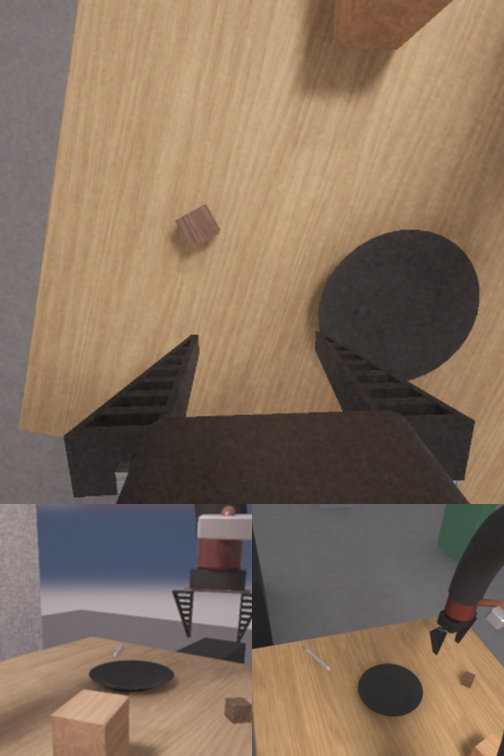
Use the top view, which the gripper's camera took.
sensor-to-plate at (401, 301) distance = 24.4cm
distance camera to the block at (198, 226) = 19.6cm
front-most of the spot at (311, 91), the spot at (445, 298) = The spot at (311, 91)
